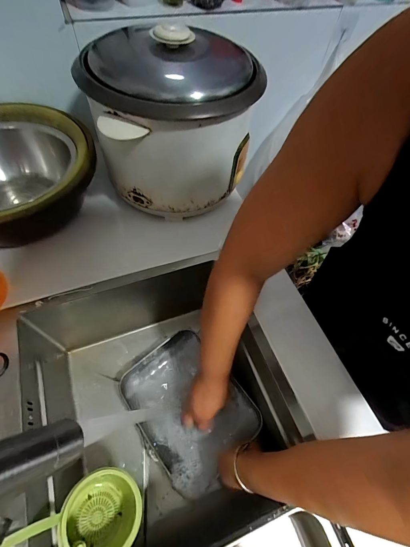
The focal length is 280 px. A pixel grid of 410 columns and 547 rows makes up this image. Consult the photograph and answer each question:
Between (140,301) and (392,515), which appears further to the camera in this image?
(140,301)

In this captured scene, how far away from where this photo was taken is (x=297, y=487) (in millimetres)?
322

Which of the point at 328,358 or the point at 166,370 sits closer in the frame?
the point at 328,358

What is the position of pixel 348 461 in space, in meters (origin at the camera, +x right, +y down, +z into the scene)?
(0.153, 0.200, 0.293)

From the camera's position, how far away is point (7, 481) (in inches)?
4.20

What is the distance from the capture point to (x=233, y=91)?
40.1cm

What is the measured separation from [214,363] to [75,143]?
0.468 meters

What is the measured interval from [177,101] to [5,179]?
1.355 feet

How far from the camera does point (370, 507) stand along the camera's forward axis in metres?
0.261

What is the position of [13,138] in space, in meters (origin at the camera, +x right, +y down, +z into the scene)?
(-0.379, -0.267, 0.543)

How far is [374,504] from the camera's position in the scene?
0.259 m

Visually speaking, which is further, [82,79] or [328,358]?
[328,358]

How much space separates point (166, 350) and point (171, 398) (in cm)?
10.2

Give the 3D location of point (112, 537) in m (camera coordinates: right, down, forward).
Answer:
(-0.135, 0.384, 0.401)

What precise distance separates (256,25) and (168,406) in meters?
0.832

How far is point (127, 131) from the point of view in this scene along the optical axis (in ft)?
1.258

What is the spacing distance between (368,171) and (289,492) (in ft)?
1.185

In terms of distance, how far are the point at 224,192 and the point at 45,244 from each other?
36.6cm

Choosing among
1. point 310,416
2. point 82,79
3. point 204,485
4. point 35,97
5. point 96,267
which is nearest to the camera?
point 82,79

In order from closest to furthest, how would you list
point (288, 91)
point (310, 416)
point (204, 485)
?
point (310, 416), point (204, 485), point (288, 91)

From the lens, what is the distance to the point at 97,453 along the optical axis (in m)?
0.531

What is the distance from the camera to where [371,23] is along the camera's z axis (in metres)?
0.758

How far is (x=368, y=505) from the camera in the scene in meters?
0.263
